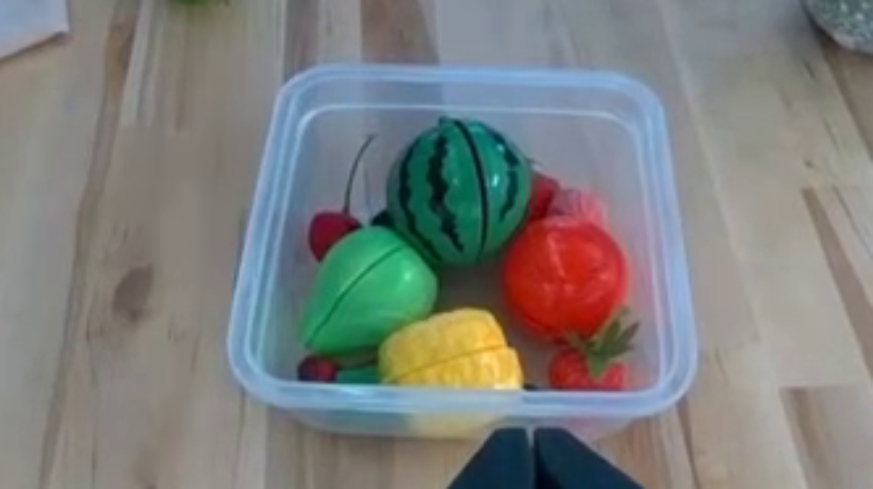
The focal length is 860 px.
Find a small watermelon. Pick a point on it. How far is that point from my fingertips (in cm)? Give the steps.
Where the fingertips would meet: pixel (534, 464), depth ≈ 10.9 cm
Small watermelon: pixel (461, 182), depth ≈ 36.7 cm
Ahead = object depth − fingertip depth = 36.7 − 10.9 = 25.8 cm
Right of the fingertips ≈ -0.6 cm
Down from the fingertips ≈ -7.7 cm
Distance = √(ahead² + right² + down²) = √(25.8² + (-0.6)² + (-7.7)²) = 26.9 cm
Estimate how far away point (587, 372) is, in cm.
35.5
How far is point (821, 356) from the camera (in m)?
0.382
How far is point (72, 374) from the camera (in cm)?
37.4
